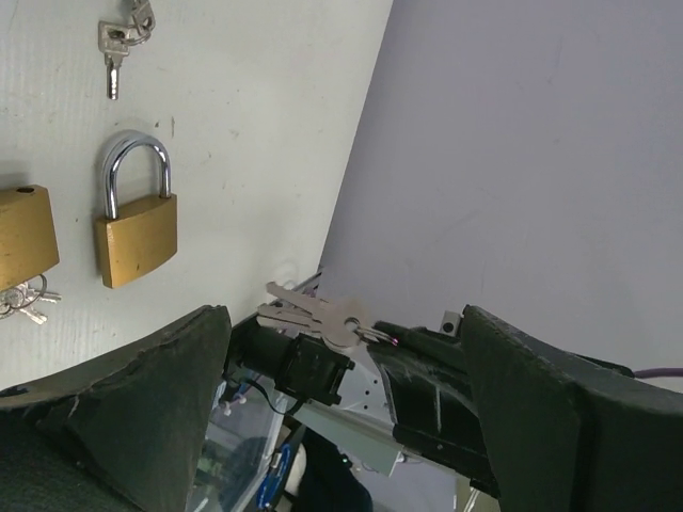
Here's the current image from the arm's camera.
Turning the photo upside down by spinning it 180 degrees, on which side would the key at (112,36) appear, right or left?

right

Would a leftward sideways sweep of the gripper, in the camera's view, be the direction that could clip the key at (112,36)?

yes

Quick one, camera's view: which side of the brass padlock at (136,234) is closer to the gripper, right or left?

right

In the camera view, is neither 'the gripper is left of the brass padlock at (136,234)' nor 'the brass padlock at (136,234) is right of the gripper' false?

no

